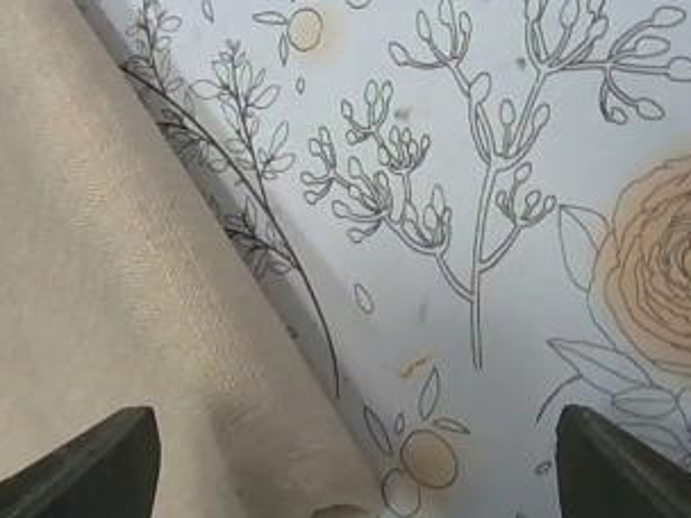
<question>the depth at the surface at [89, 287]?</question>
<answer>~21.7 cm</answer>
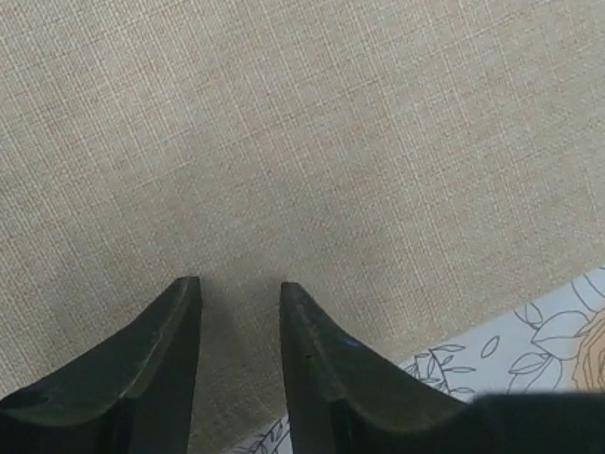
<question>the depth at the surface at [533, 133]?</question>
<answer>~16.1 cm</answer>
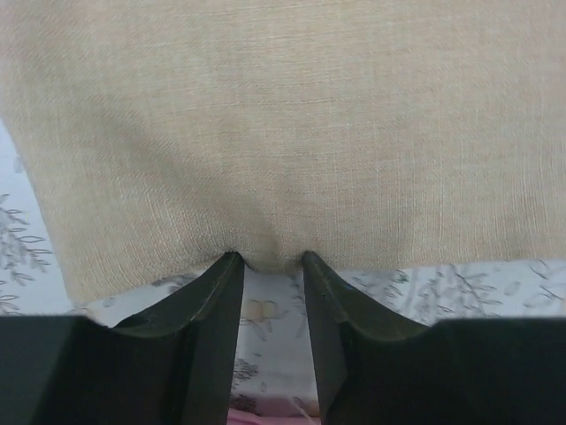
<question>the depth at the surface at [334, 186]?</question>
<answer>~14.5 cm</answer>
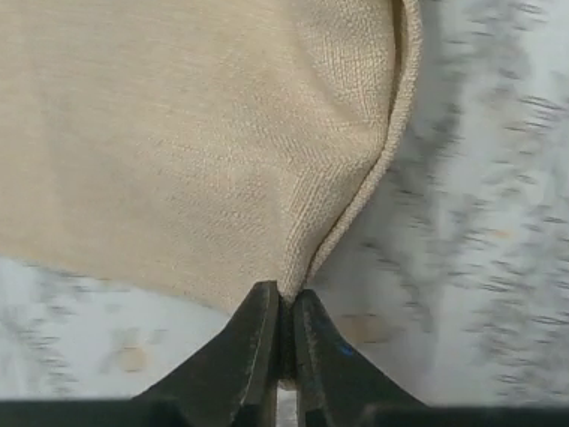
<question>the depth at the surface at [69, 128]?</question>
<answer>~20.9 cm</answer>
